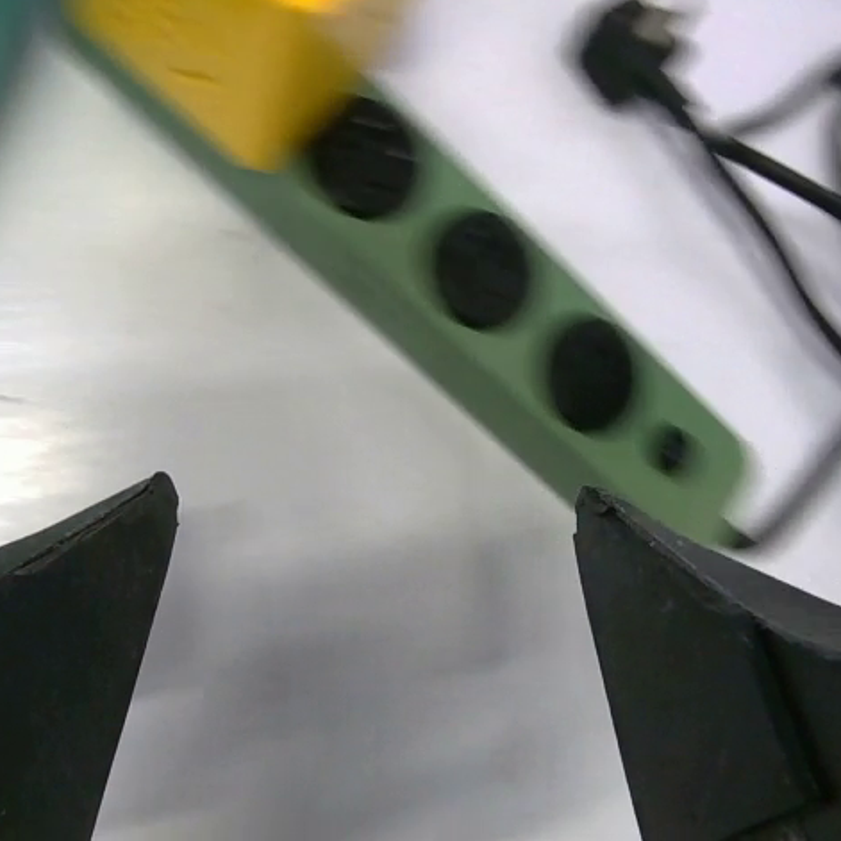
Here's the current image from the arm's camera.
1. If the green power strip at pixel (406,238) is nudged a bit to the right in the camera view, does the horizontal gap between it and the yellow socket adapter shrink?
no
2. Of the two upright gridlines in a rule-of-thirds overlay, which one, left or right, is closer to the yellow socket adapter?
left
3. Asked which side of the green power strip the black plug is on, which answer would be the truth, right or left?
right
4. In a per-half count of items, which half's total, right or left, does the black plug add to?
right
